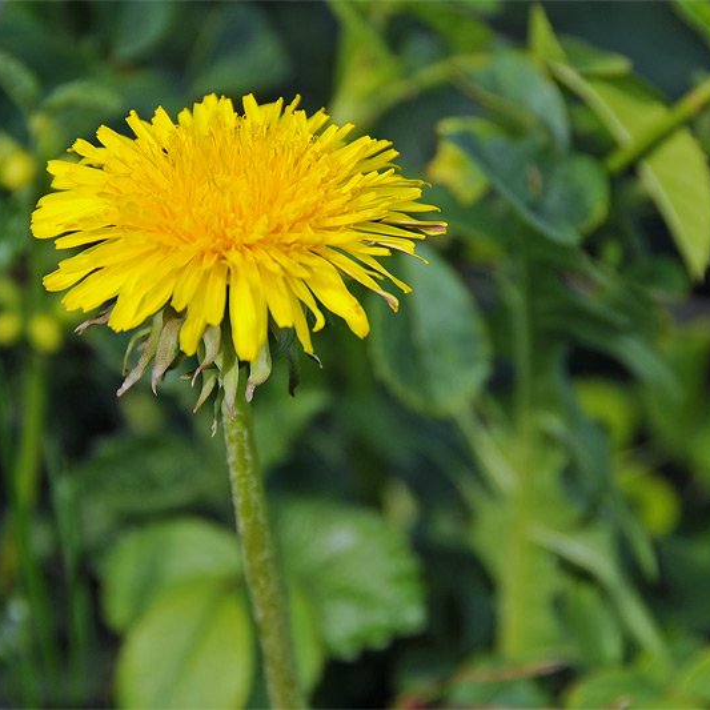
Quick check: width of the green leaf at x=430, y=340?
0.014m
I need the width of the flower stem at x=260, y=561.
0.003m
What's the camera depth reading for the flower stem at x=260, y=561?
Options: 0.168m | 0.027m | 0.050m | 0.091m
0.168m
i need the depth for the green leaf at x=430, y=340
Options: 0.211m | 0.965m | 0.451m | 2.064m
0.211m
